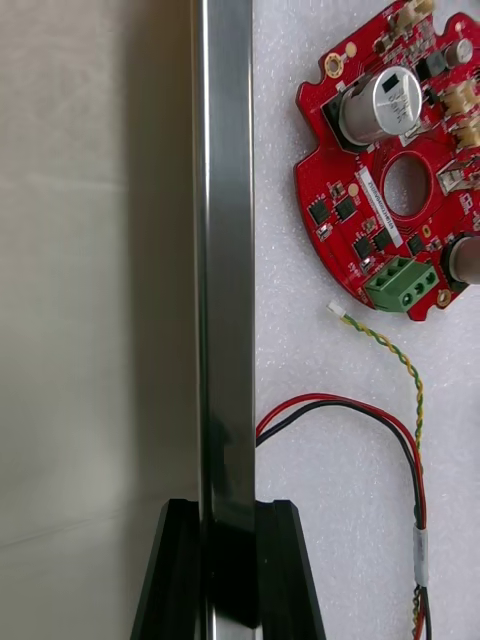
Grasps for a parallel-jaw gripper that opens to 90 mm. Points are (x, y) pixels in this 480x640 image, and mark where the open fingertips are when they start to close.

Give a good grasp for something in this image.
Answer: [[349, 57], [390, 169]]

